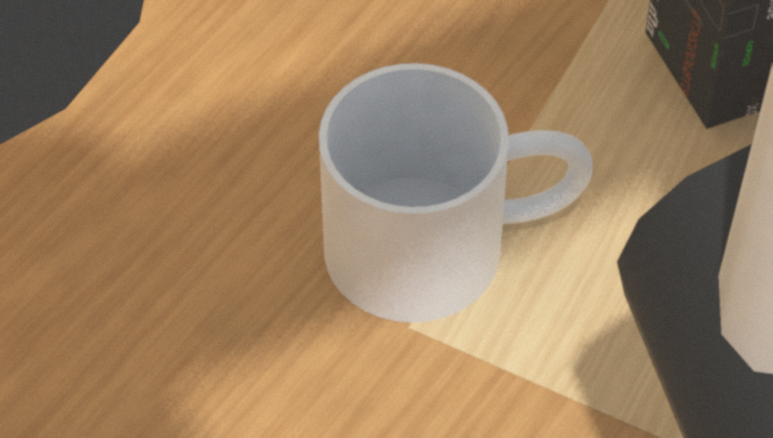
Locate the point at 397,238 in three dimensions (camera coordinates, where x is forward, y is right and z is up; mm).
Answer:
(833, 4, -8)

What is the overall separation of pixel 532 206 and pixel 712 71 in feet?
0.33

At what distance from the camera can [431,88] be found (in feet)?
2.85

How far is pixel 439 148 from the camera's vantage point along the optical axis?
2.949 feet

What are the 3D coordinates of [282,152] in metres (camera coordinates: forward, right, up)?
(0.933, -0.045, 0.029)

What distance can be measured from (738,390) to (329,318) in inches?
11.86

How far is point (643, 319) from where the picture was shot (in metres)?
0.65

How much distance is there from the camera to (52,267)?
2.945 feet

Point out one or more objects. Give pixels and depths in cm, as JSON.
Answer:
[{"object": "mug", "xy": [419, 163], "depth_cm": 91.1}]

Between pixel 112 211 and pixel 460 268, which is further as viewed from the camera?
pixel 112 211

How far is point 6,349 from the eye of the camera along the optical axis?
0.87m

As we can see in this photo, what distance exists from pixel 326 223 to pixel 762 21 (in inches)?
7.88

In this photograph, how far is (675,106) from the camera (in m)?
0.95

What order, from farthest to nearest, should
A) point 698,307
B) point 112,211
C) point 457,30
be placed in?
point 457,30
point 112,211
point 698,307

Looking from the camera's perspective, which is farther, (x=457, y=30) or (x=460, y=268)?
(x=457, y=30)

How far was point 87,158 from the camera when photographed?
0.93 meters

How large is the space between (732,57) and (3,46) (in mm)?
614

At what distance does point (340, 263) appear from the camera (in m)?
0.87
